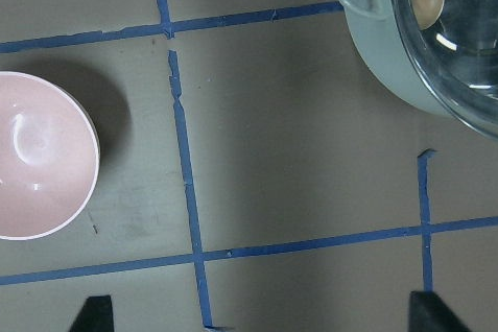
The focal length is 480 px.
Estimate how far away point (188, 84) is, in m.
0.476
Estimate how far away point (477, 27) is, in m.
0.432
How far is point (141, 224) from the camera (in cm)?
50.1
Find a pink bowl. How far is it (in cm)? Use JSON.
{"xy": [12, 144], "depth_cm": 47.1}
